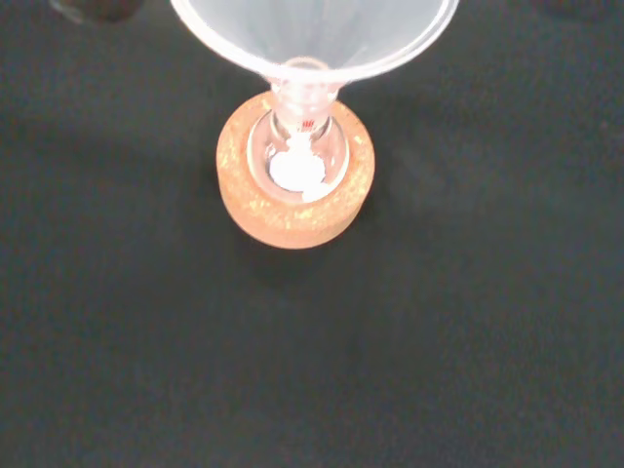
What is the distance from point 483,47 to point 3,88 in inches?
10.71

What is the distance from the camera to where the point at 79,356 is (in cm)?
28.2

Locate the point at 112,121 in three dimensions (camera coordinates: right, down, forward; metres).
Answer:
(-0.108, -0.061, 0.321)

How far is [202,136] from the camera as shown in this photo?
324 millimetres

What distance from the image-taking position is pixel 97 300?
29.1 centimetres

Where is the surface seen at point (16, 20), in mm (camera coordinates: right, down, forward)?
(-165, -119, 333)

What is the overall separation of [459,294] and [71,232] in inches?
7.87

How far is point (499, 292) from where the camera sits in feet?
1.03

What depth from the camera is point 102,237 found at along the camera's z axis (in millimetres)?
301

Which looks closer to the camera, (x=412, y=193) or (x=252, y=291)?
(x=252, y=291)

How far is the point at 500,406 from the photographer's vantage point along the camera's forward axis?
29.6cm

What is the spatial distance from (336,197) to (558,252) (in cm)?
12.8

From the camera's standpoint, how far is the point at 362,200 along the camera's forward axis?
0.963ft

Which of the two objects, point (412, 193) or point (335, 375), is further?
point (412, 193)

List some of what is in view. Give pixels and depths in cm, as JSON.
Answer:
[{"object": "little round-bottom flask", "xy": [297, 161], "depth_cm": 28.0}]

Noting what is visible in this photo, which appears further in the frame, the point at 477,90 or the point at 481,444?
the point at 477,90

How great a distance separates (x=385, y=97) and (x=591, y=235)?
13.7 cm

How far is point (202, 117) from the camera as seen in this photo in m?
0.33
